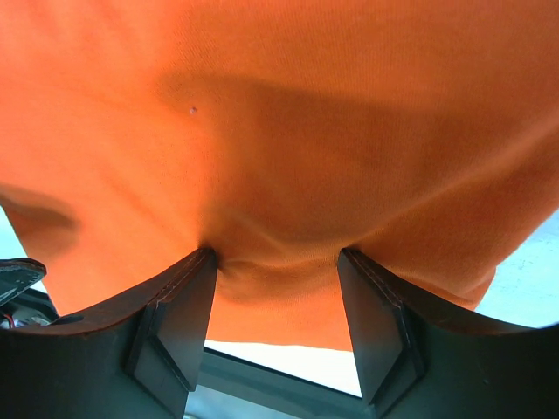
- more remote of the spot at pixel 102,200 and the spot at pixel 117,280: the spot at pixel 117,280
- estimated 3D distance, the spot at pixel 226,319 to the spot at pixel 117,280: 61 mm
- nearer item, the spot at pixel 33,318 vs the spot at pixel 513,201: the spot at pixel 513,201
- proximity winner the spot at pixel 65,114 vs the spot at pixel 226,319: the spot at pixel 65,114
- depth of the spot at pixel 112,144: 124 mm
